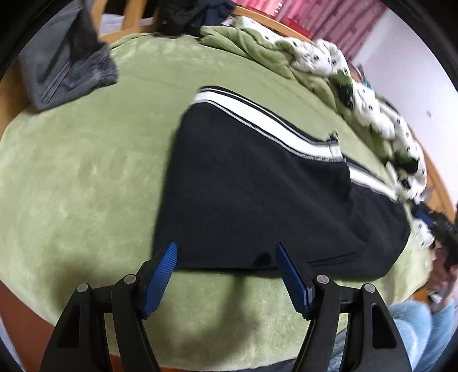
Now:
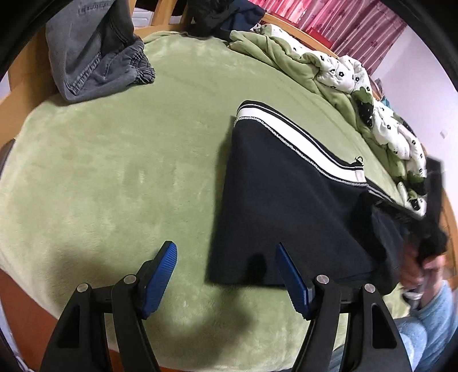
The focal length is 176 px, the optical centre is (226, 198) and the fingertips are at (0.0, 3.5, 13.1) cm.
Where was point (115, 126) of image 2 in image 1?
[76, 126]
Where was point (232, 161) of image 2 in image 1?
[179, 145]
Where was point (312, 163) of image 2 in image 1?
[278, 141]
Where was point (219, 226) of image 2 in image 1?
[163, 209]
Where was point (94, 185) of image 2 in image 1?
[53, 180]
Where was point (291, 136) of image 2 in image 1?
[251, 115]
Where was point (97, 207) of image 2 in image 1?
[54, 199]
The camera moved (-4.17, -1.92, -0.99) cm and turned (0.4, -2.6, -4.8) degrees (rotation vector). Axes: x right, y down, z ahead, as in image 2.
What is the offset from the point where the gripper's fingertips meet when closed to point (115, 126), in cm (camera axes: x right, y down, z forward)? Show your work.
In image 1: (76, 126)
Lens distortion: too large to triangulate
Estimated depth ≈ 16.7 cm
Right of the camera ≈ -13.3 cm
Down from the camera ≈ -8.7 cm
From the fingertips = (right, down, depth) - fingertips = (-13.3, -8.7, 16.7) - (0.0, 3.5, 13.1) = (-13.3, -12.2, 3.6) cm
Would closing now pinch that exact spot? no
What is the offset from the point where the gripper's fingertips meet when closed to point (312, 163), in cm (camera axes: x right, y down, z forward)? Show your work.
In image 1: (278, 141)
Lens distortion: too large to triangulate
Estimated depth ≈ 24.4 cm
Right of the camera ≈ 13.3 cm
Down from the camera ≈ -5.5 cm
From the fingertips = (right, down, depth) - fingertips = (13.3, -5.5, 24.4) - (0.0, 3.5, 13.1) = (13.3, -9.0, 11.3) cm
Would closing now pinch that exact spot? no
